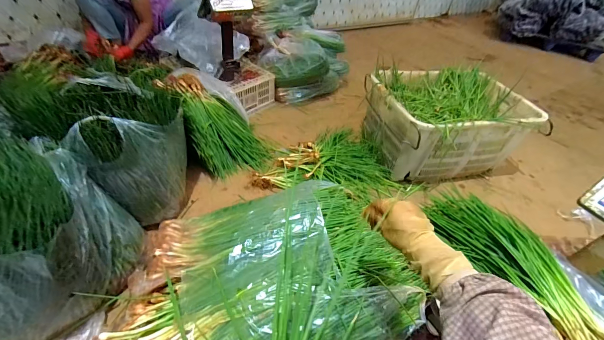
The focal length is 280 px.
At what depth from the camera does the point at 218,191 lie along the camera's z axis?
1.161m

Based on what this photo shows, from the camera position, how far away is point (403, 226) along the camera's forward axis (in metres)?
0.403

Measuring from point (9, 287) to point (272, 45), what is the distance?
147.6cm

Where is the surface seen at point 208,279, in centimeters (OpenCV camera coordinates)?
(-21.4, 24.9, 64.1)

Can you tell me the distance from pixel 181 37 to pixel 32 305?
117.8cm

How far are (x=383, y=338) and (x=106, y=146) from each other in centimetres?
82.8

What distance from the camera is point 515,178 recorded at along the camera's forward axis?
4.669ft

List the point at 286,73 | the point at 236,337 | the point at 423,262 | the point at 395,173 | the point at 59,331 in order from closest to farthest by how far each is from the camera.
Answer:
the point at 423,262
the point at 236,337
the point at 59,331
the point at 395,173
the point at 286,73

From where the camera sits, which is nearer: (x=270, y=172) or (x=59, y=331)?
(x=59, y=331)

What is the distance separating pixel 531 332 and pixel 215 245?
1.959 ft

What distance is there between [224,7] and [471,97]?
1237mm

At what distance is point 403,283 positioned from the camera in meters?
0.582

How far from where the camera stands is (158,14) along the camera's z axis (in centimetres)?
172.2

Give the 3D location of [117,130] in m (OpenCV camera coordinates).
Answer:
(-0.486, -0.103, 0.744)

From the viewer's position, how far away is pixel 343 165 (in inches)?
49.70

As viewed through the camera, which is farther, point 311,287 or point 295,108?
point 295,108

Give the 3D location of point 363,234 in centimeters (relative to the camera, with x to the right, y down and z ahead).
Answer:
(14.6, 15.4, 67.4)

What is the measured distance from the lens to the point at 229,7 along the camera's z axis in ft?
3.931

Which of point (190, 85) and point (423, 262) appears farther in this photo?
point (190, 85)

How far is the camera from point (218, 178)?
4.003 ft

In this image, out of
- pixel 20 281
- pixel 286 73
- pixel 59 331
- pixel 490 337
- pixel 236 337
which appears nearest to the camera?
pixel 490 337

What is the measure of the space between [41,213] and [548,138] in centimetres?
243.8

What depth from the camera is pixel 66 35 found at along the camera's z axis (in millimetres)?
1583
